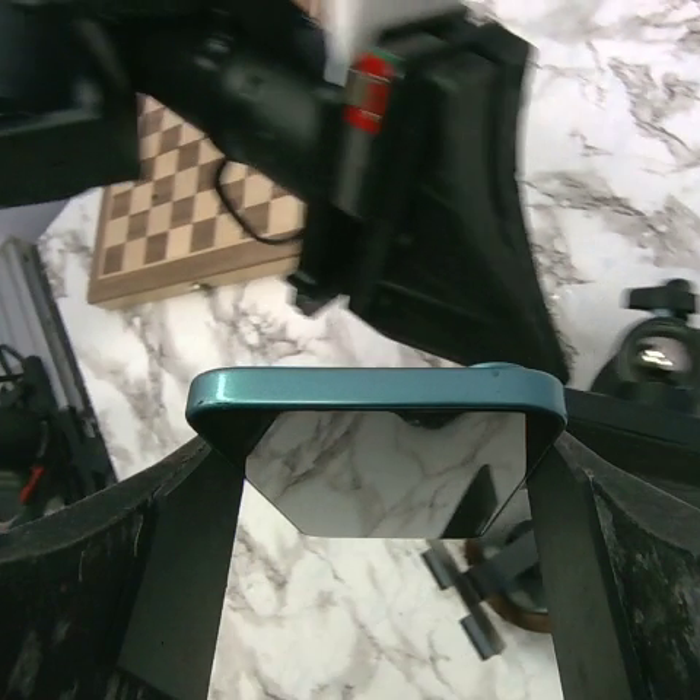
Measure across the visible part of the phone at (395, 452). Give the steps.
Actual size ~ 6.8 cm
Edge pixels: (224, 454), (545, 451)
Size in the image = sqrt((545 - 224)**2 + (454 - 451)**2) = 321 px
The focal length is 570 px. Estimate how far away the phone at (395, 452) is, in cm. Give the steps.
Depth = focal length * actual size / size in the image = 570 * 6.8 / 321 = 12.1 cm
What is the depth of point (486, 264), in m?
0.183
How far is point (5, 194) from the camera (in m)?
0.211
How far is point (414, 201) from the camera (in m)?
0.176
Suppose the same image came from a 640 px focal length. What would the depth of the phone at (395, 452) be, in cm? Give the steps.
Depth = focal length * actual size / size in the image = 640 * 6.8 / 321 = 13.6 cm
